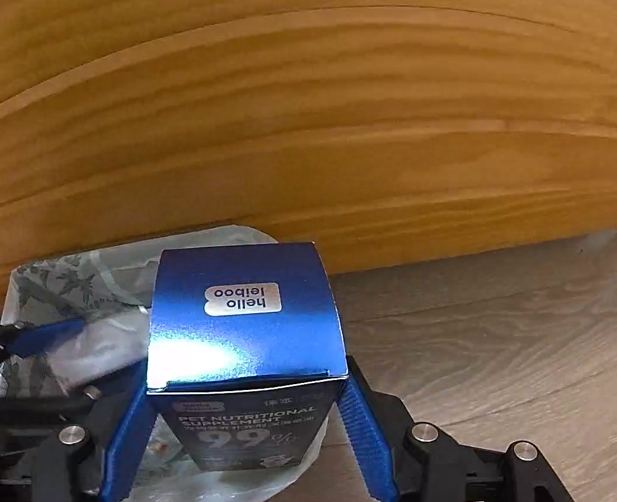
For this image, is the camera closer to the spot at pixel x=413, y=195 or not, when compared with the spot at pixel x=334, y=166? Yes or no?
no
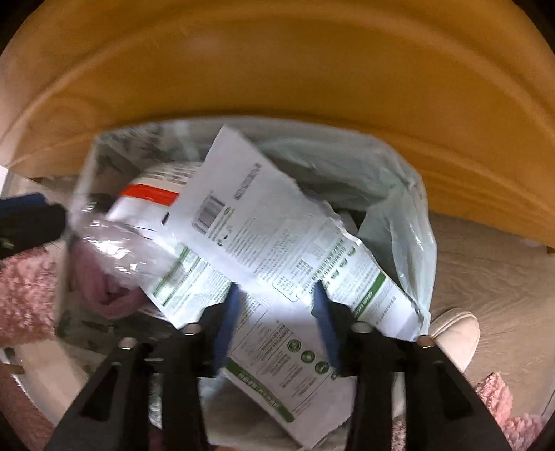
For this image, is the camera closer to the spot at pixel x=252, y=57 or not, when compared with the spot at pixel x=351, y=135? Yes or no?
yes
